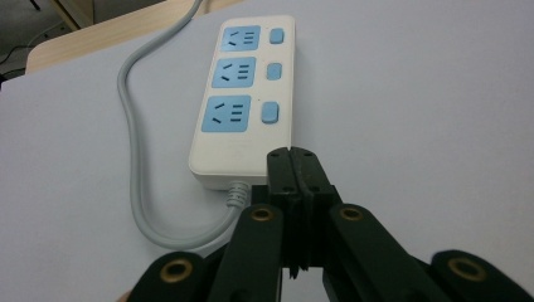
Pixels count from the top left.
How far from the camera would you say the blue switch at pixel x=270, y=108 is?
19.8 cm
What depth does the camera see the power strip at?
19.6 cm
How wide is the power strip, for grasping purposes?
6.9 cm
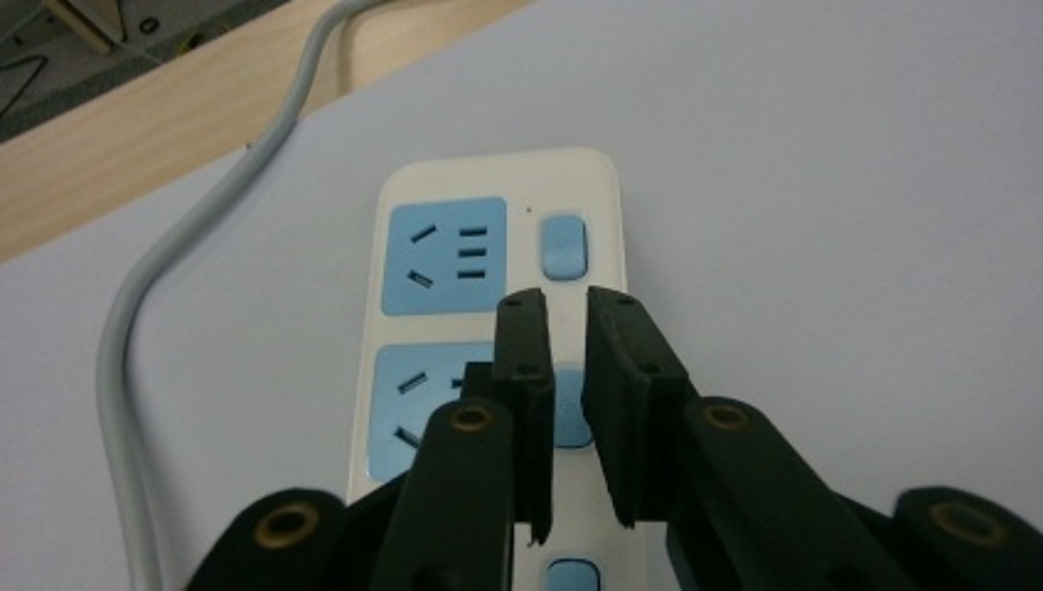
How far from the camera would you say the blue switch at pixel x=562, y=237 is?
14.2 cm
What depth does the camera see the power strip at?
14.7 cm
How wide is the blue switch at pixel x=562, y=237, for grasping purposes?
1.2 cm
